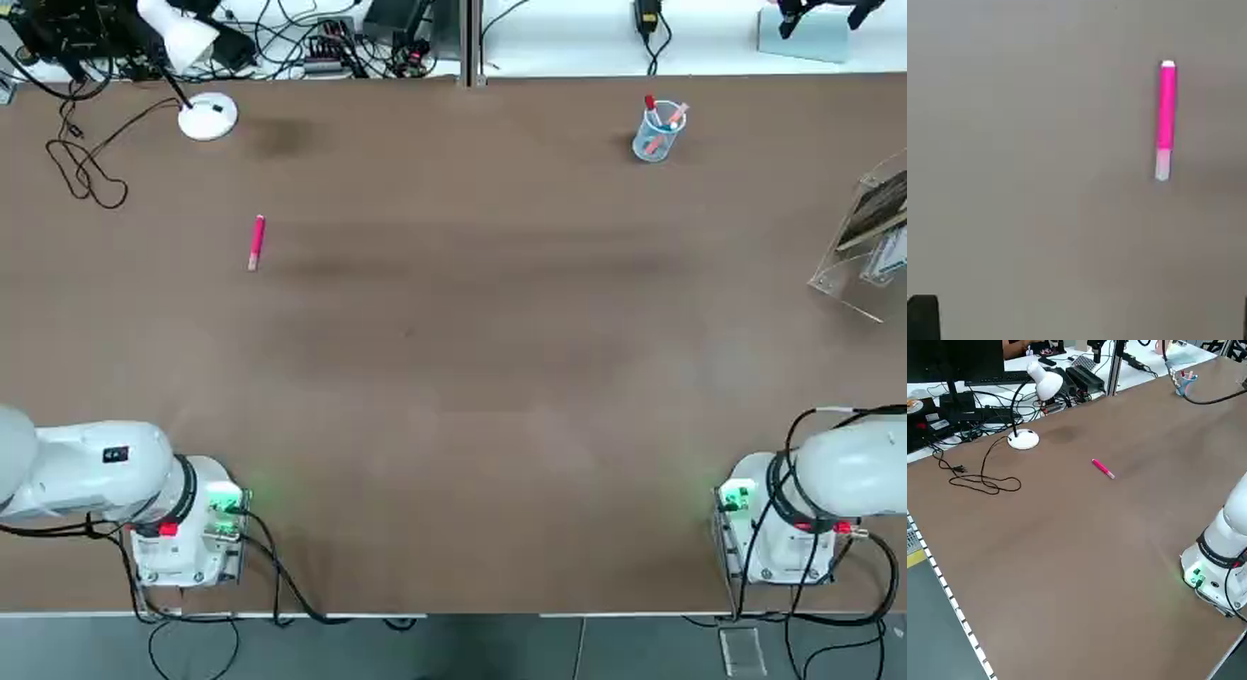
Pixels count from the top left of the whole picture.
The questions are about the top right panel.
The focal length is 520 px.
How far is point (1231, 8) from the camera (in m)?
0.558
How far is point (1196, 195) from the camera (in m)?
0.600
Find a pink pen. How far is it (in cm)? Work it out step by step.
Location: (1167, 117)
Edge pixels: (1163, 180), (1168, 60)
Size in pixels = sqrt((1168 - 1163)^2 + (180 - 60)^2) = 120 px
Real size: about 13.5 cm
Depth = focal length * real size / size in pixels = 520 * 13.5 / 120 = 58.5 cm
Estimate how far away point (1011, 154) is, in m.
0.593
